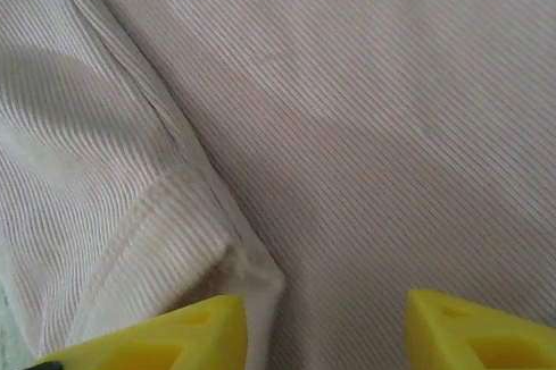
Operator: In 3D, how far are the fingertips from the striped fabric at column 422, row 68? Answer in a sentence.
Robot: From the fingertips, the distance to the striped fabric at column 422, row 68 comes to 6 cm.
